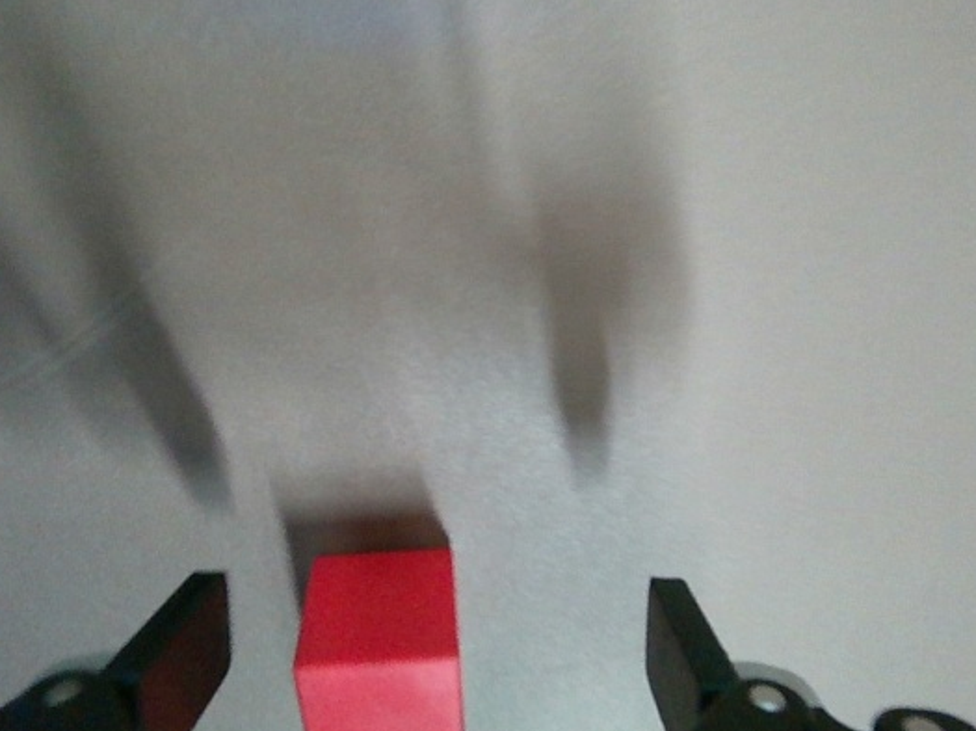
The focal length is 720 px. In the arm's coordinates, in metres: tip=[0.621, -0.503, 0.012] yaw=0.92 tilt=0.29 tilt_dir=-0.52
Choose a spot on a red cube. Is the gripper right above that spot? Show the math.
Red cube: pixel (378, 681)
Where the gripper would land: (440, 622)
Error right in the picture ≈ -0.012 m
Error up in the picture ≈ 0.005 m (as if seen from straight overhead; perspective puts the point's pixel below the landing spot)
Picture right, in the arm's axes = (cos(yaw), sin(yaw)) = (cos(0.92), sin(0.92)) = (0.606, 0.796)
Picture up, in the arm's axes = (-sin(yaw), cos(yaw)) = (-0.796, 0.606)
Move = error right × picture right + error up × picture up = -0.012 × (0.606, 0.796) + 0.005 × (-0.796, 0.606) = (-0.011, -0.007) m
Goal = tip + move = (0.621, -0.503) + (-0.011, -0.007) = (0.610, -0.510) m
Length of the move = √((-0.011)² + (-0.007)²) = 0.013 m
Lined up (within 0.02 m)? 0.013 < 0.02, so yes
